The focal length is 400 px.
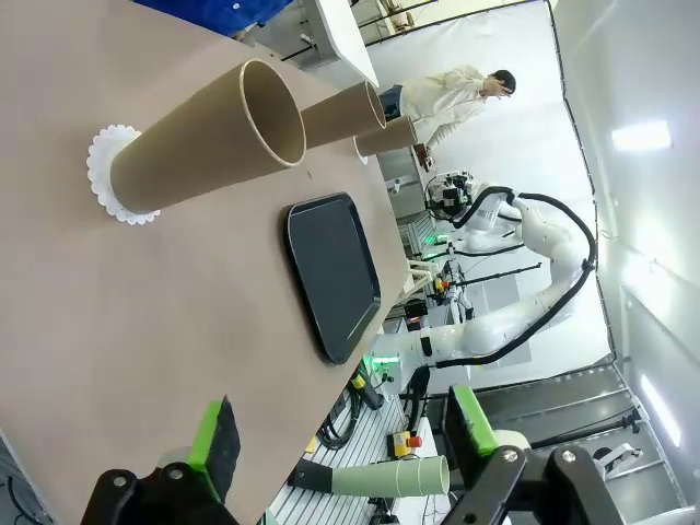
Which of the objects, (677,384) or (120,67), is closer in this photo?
(120,67)

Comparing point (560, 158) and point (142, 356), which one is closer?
point (142, 356)

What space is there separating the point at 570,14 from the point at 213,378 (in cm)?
411.6

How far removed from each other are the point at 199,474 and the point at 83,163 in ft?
0.938

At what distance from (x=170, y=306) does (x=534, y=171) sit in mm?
3382

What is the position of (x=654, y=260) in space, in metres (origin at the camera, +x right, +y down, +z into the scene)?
(2.548, -0.084, 2.550)

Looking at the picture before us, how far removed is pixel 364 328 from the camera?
783mm

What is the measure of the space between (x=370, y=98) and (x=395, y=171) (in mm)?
2460

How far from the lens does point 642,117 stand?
223.4 centimetres

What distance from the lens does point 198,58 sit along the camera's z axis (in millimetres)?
451

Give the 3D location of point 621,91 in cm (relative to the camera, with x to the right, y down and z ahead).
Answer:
(224.5, -145.0, 240.9)

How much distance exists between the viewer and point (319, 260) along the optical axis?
69.1 centimetres

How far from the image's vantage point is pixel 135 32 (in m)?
0.340

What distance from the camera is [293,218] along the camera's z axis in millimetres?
624

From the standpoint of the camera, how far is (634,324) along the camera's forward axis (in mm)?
3102

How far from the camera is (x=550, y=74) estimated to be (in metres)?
2.752

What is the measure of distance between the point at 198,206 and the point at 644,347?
3.950 m

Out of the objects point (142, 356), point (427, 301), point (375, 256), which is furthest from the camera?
point (427, 301)

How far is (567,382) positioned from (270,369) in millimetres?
3767

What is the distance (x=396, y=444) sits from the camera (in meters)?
1.147

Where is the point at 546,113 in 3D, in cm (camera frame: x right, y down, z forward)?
(171.5, -133.5, 287.7)

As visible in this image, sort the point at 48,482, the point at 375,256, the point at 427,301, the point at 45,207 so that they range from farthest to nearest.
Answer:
1. the point at 427,301
2. the point at 375,256
3. the point at 45,207
4. the point at 48,482

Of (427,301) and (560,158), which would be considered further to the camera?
(560,158)
